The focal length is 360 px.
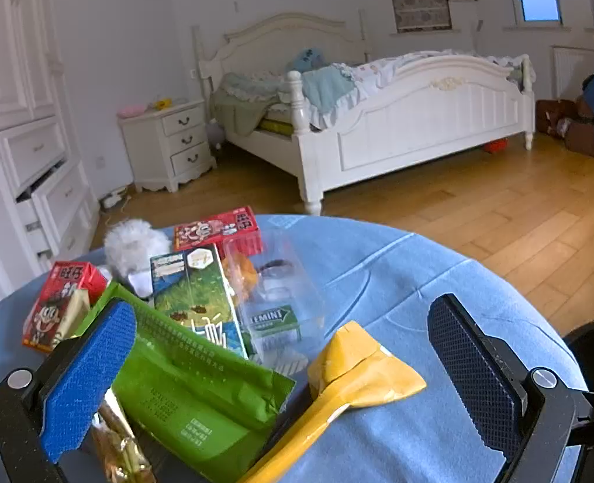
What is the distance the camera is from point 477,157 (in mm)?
2210

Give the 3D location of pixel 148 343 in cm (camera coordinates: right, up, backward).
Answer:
(-8.3, -6.0, -18.7)

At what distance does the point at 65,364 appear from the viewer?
7.1 cm

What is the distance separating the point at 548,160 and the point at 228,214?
245.7 cm

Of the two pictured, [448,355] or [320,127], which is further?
[320,127]

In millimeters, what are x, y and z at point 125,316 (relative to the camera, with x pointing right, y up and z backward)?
(-53, -24, -103)

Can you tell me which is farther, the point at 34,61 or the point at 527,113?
the point at 527,113

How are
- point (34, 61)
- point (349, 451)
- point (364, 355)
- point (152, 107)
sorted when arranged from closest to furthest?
1. point (349, 451)
2. point (364, 355)
3. point (34, 61)
4. point (152, 107)

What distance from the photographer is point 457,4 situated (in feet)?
10.043

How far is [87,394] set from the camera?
7.5 centimetres

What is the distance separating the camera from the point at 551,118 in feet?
7.947

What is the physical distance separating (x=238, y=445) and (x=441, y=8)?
4.344 m

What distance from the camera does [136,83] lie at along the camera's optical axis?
248.7cm

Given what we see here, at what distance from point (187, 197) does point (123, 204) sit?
507 millimetres

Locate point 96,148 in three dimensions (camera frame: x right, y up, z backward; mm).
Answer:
(-1454, 646, -2264)

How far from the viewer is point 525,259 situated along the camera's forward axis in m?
1.168

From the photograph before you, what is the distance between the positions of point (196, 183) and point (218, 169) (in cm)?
27.6

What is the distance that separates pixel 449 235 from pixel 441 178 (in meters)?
0.663

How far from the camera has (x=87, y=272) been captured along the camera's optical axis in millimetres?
272

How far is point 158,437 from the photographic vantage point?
15.1 cm

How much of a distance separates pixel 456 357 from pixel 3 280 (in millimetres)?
983

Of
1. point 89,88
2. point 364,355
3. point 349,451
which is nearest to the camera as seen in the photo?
point 349,451

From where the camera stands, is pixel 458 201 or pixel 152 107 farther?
pixel 152 107
